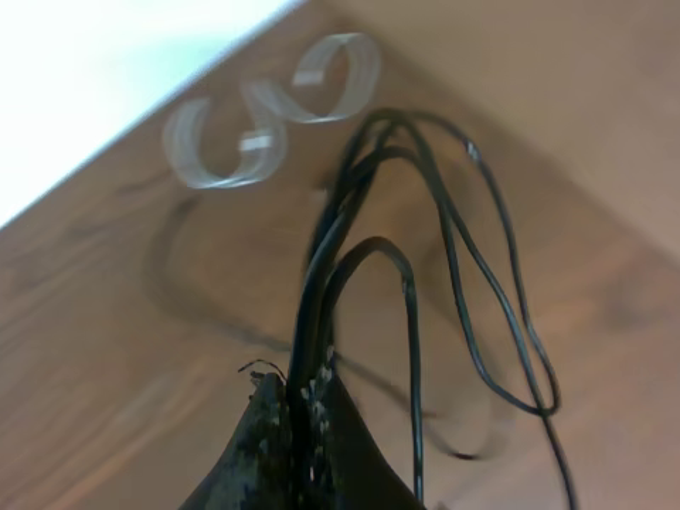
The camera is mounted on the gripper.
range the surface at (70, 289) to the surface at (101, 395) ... 13.6cm
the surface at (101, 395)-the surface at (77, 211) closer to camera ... The surface at (101, 395)
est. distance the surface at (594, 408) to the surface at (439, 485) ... 16.0cm
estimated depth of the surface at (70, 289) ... 52.0cm
